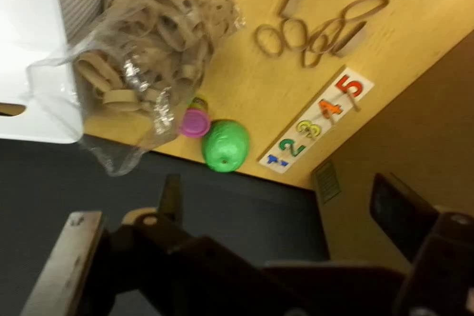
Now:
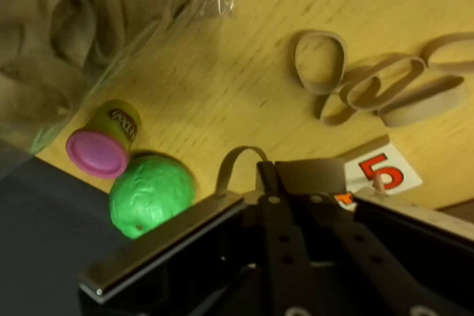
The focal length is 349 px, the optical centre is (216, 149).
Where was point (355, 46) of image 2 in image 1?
[310, 22]
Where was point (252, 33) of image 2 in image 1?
[257, 33]
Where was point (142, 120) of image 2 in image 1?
[208, 102]
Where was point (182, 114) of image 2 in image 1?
[230, 90]
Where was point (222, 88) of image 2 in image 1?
[249, 67]
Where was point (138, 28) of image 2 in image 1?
[216, 41]
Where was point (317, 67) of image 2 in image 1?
[296, 38]
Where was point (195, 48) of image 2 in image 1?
[229, 50]
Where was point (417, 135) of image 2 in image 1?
[360, 58]
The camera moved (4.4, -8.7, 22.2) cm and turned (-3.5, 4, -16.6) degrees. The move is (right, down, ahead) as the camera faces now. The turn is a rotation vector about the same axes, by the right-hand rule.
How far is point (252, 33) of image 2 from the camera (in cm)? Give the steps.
Same point in image 1: (257, 33)
Lens distortion: small
Without the rotation = (257, 33) rotated by (3.5, -4, 16.6) degrees = (268, 24)
Disparity in x = 268 - 252 = 16 px
Pixels from centre = 268 - 216 = 52 px
Depth = (focal length * move right - pixels from centre * move ahead) / disparity = (349 * 4.4 - 52 * 22.2) / 16 = (1535.6 - 1154.4) / 16 = 381.2 / 16 = 23.8 cm
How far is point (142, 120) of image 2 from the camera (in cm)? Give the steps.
Same point in image 1: (208, 102)
Lens distortion: small
Without the rotation = (208, 102) rotated by (3.5, -4, 16.6) degrees = (201, 76)
Disparity in x = 201 - 142 = 59 px
Pixels from centre = 201 - 216 = -15 px
Depth = (focal length * move right - pixels from centre * move ahead) / disparity = (349 * 4.4 - (-15) * 22.2) / 59 = (1535.6 - (-333)) / 59 = 1868.6 / 59 = 31.7 cm
